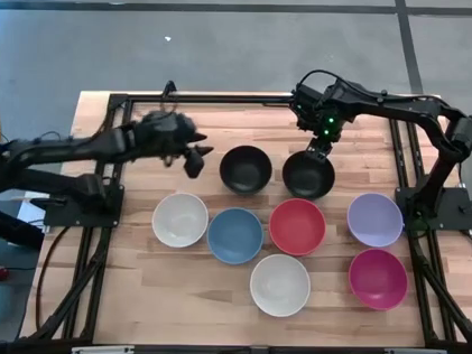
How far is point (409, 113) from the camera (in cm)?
70.4
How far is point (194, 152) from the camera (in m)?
0.873
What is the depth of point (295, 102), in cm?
87.2
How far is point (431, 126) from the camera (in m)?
0.693
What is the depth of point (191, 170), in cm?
87.1
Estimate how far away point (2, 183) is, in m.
0.686
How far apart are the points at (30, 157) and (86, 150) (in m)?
0.102
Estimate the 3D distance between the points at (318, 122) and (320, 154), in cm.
8.0
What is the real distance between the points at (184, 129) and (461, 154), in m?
0.592
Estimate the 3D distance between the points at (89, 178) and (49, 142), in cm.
20.6
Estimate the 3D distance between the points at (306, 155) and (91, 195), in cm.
55.3
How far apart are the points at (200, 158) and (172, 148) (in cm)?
7.3
